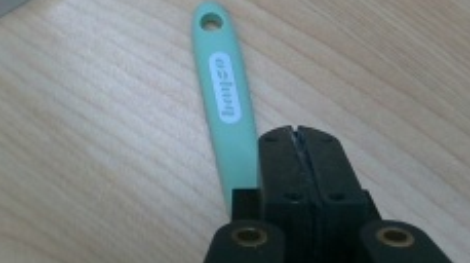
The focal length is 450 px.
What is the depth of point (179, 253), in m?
0.134
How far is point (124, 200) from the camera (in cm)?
13.8
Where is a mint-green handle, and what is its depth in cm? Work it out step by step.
Position in the image: (224, 89)
Edges: (206, 108), (249, 100)
Span in pixels = sqrt((249 - 206)^2 + (108 - 100)^2) = 44 px
Real span: about 1.4 cm
Distance = focal length * real span / span in pixels = 450 * 1.4 / 44 = 14.3 cm
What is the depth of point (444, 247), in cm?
13.7
